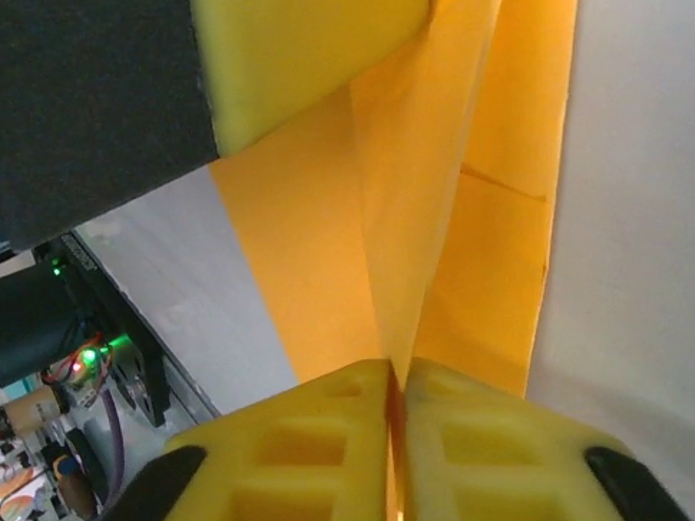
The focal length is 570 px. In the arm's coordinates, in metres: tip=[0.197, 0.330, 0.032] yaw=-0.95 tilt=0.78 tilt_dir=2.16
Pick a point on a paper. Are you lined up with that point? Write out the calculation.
Paper: pixel (426, 213)
Where the gripper would land, going straight down: (470, 329)
Gap right in the image ≈ -0.013 m
Gap up in the image ≈ 0.020 m
Image right, in the arm's axes = (cos(yaw), sin(yaw)) = (cos(-0.95), sin(-0.95)) = (0.582, -0.813)
Image up, in the arm's axes = (-sin(yaw), cos(yaw)) = (0.813, 0.582)
Move = gap right × image right + gap up × image up = -0.013 × (0.582, -0.813) + 0.020 × (0.813, 0.582) = (0.009, 0.022) m
Target = tip + move = (0.197, 0.330) + (0.009, 0.022) = (0.206, 0.352) m
Distance to move = √(0.009² + 0.022²) = 0.024 m
Lined up (within 0.02 m)? 0.024 ≥ 0.02, so no
